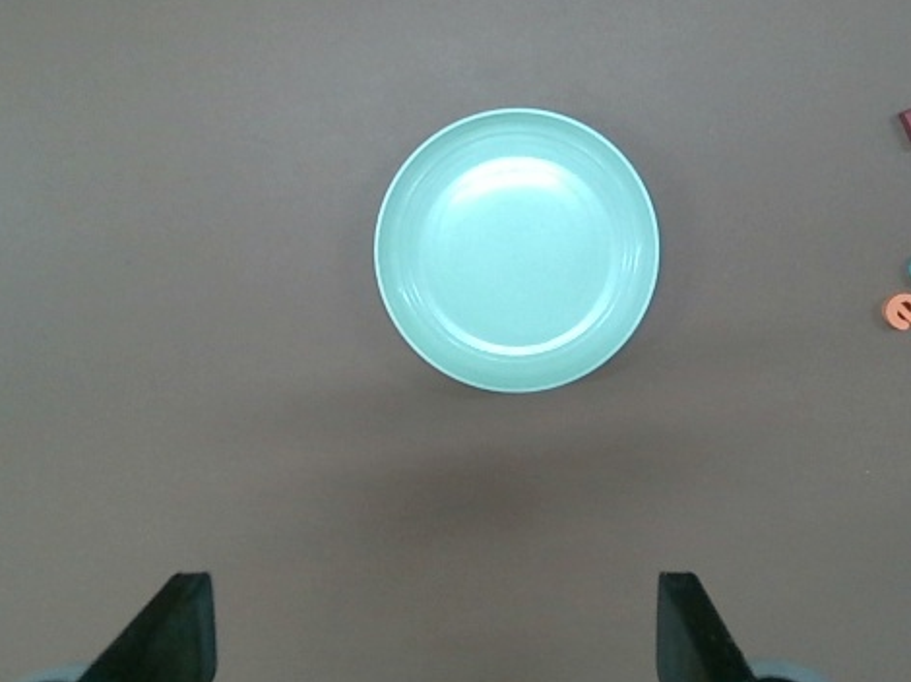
Q: How far should the hand move laterally to line up with the green plate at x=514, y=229? No need to be exact.
A: 0.03 m right
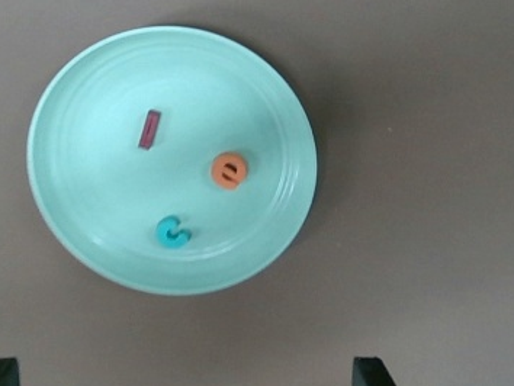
Q: How far should the hand move laterally to line up with the green plate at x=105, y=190? No need to be exact.
A: 0.08 m left
